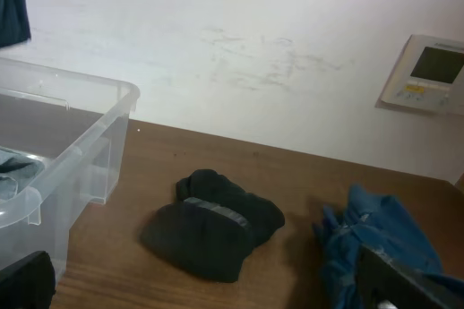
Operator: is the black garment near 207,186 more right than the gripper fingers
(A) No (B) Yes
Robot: B
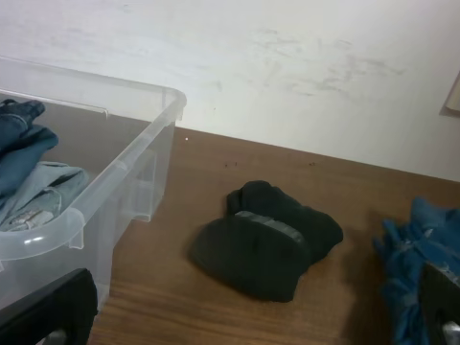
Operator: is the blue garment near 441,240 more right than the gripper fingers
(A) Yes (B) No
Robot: A
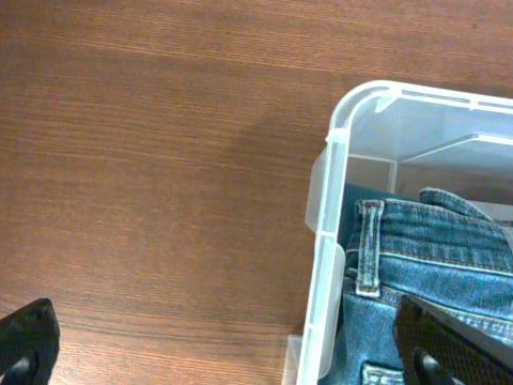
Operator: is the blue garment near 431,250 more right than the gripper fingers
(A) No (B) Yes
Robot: B
